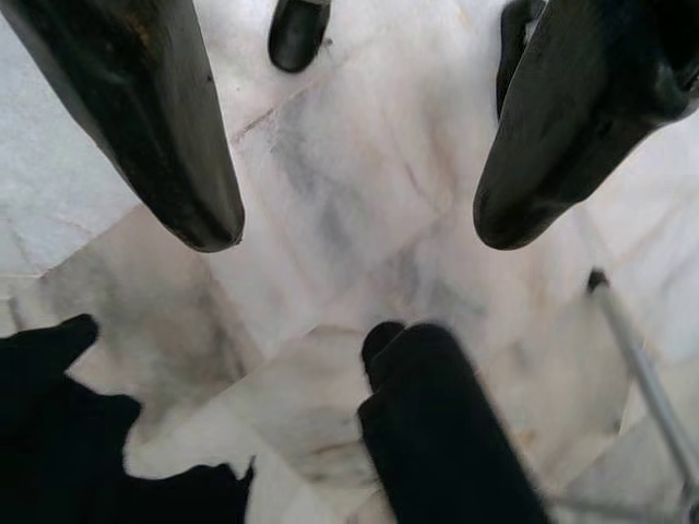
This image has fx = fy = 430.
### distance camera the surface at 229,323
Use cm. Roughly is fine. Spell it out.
Seventy centimetres

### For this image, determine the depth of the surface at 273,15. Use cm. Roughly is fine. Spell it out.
Fifty-nine centimetres

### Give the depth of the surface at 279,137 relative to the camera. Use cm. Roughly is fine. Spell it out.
Sixty-four centimetres

